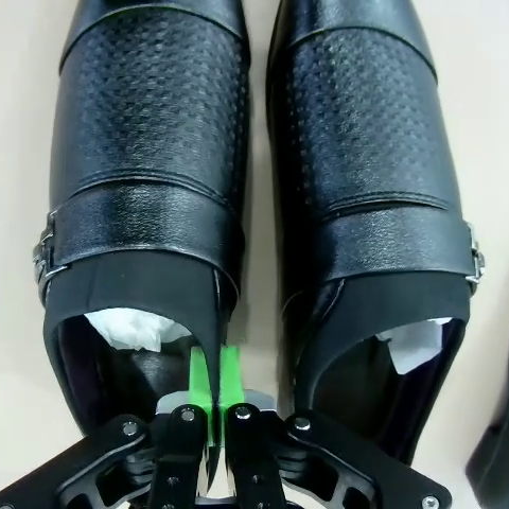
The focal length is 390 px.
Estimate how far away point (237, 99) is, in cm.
13.8
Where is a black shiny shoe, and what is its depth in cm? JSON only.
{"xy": [143, 235], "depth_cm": 11.0}
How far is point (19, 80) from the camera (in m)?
0.166
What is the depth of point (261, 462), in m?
0.083
